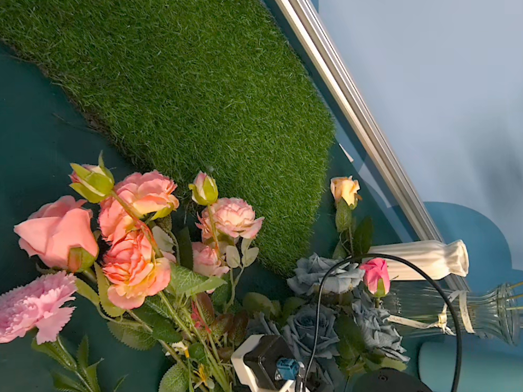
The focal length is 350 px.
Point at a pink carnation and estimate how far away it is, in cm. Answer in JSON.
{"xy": [231, 214], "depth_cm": 36.3}
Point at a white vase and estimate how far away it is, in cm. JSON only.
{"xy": [442, 259], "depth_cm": 52.2}
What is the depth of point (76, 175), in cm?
26.2
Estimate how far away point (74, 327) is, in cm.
30.2
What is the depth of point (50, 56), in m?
0.308
